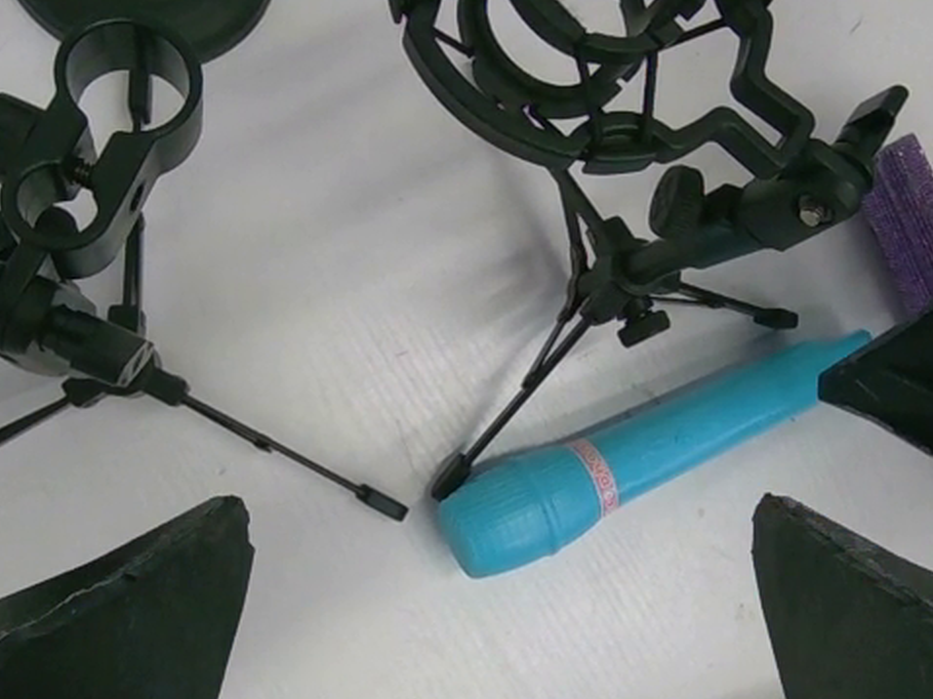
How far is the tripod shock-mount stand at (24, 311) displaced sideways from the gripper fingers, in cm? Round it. From here, 9 cm left.
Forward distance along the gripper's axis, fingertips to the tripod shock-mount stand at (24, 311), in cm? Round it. Approx. 4 cm.
